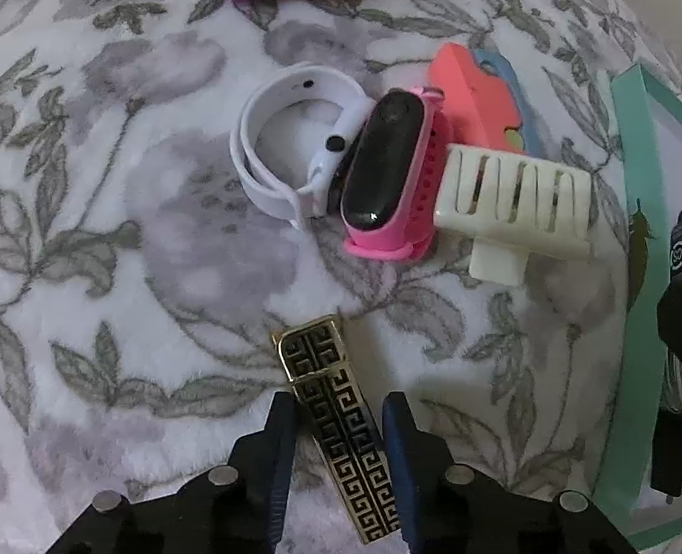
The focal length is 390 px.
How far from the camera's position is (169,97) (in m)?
0.132

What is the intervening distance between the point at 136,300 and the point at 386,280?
0.089m

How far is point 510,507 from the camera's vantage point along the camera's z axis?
0.211 ft

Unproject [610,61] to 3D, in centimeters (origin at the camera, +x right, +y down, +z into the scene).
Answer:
(19.9, -16.4, 19.9)

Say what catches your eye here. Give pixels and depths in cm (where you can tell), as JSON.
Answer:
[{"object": "pink watch", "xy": [391, 176], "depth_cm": 10.1}, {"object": "white watch band", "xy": [275, 151]}, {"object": "teal tray", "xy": [629, 226], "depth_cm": 17.3}]

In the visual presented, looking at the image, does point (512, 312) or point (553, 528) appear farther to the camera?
point (512, 312)

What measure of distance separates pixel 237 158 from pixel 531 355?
5.43 inches

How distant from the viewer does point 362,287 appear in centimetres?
13.6

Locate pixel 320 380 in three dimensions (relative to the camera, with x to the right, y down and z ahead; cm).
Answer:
(-0.6, 3.3, 11.8)

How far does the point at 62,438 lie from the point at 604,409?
241mm

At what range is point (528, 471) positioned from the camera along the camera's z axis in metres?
0.140

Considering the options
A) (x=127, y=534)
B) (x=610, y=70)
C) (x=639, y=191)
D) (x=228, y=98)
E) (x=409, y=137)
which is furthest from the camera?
(x=610, y=70)

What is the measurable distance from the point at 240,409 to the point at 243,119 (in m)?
0.098

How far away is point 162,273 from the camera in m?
0.123

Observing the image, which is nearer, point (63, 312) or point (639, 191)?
point (63, 312)

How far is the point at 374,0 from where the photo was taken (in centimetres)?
16.1

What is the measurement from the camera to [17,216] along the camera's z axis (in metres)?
0.112

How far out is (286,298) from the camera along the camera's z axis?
5.13 inches
